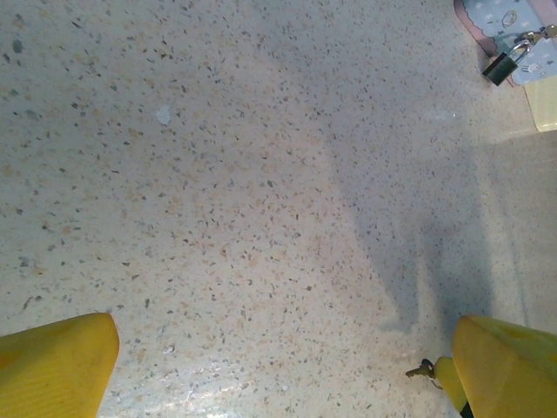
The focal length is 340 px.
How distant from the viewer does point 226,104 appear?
0.196 m

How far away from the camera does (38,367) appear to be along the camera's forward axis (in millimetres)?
66

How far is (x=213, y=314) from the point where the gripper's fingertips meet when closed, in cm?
10.2

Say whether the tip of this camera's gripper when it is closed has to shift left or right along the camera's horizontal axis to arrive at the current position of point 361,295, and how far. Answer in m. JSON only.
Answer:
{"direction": "right", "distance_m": 0.061}

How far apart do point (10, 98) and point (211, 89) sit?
0.093m

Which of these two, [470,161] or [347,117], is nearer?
[347,117]

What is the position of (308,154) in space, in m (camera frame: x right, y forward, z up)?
(0.020, 0.231, 0.037)

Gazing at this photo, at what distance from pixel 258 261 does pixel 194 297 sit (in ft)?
0.141

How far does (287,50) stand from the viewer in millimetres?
225

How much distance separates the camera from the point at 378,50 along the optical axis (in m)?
0.282

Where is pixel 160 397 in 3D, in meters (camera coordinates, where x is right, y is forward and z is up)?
(-0.058, 0.166, -0.093)

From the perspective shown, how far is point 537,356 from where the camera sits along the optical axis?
2.64 inches

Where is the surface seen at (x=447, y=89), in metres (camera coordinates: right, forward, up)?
(0.174, 0.346, 0.123)

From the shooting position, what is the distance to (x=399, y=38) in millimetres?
301

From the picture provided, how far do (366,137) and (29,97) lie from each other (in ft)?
0.709

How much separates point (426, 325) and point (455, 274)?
0.067 meters

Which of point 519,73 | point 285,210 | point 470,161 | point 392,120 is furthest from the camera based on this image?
point 519,73

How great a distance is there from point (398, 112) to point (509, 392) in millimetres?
259

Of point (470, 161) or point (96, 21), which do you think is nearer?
point (96, 21)

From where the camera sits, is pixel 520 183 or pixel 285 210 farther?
pixel 520 183

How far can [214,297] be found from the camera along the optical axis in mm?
186

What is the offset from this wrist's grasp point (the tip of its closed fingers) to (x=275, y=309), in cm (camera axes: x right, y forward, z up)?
(-0.3, 11.6, -2.8)

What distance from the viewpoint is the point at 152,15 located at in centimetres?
17.3

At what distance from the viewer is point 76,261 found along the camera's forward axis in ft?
0.487

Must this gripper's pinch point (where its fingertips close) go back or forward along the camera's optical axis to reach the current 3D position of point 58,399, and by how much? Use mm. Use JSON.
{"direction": "back", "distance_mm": 22}

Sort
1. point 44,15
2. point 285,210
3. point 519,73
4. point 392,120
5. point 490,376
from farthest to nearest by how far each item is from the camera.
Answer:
point 519,73, point 392,120, point 285,210, point 44,15, point 490,376

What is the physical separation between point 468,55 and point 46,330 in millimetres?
450
